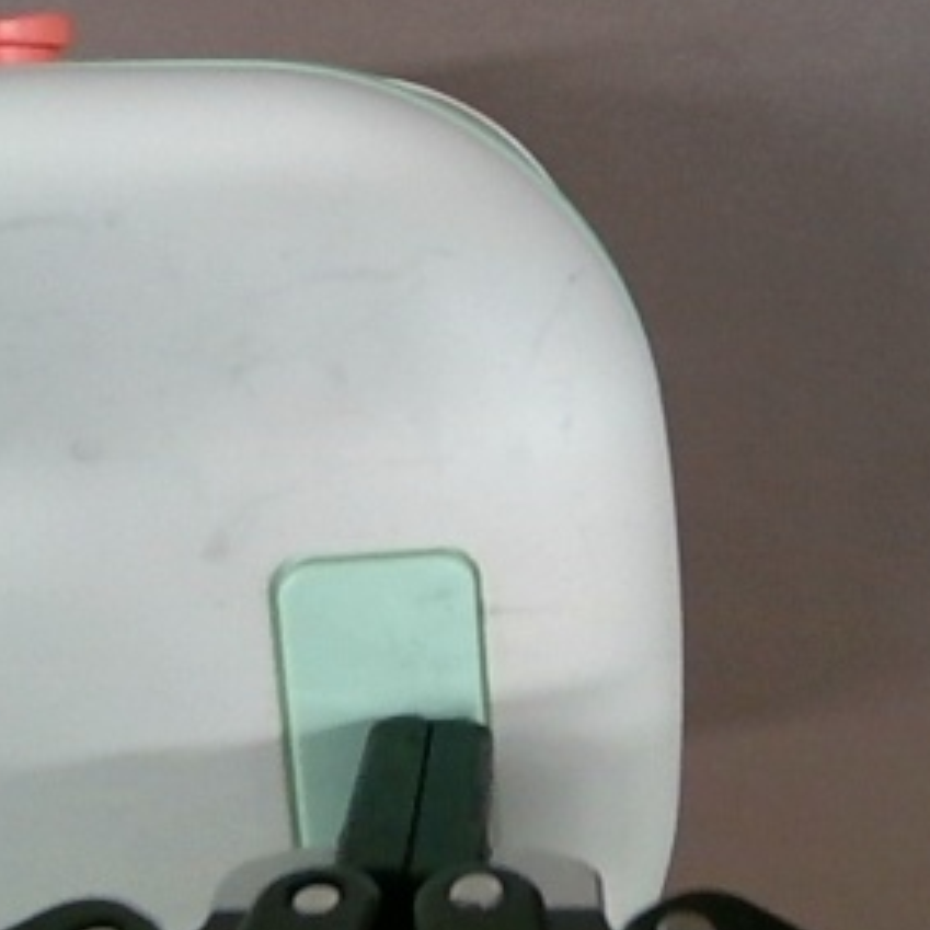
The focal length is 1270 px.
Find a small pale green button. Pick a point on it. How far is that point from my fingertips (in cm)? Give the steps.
Where the fingertips would meet: at (441, 759), depth ≈ 15.5 cm
Small pale green button: at (379, 632), depth ≈ 15.2 cm
Ahead = object depth - fingertip depth = 15.2 - 15.5 = -0.3 cm
Right of the fingertips ≈ -0.7 cm
Down from the fingertips ≈ -1.6 cm
Distance = √(ahead² + right² + down²) = √((-0.3)² + (-0.7)² + (-1.6)²) = 1.8 cm
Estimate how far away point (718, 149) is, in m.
0.325
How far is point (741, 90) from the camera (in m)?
0.322
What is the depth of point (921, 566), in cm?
34.7
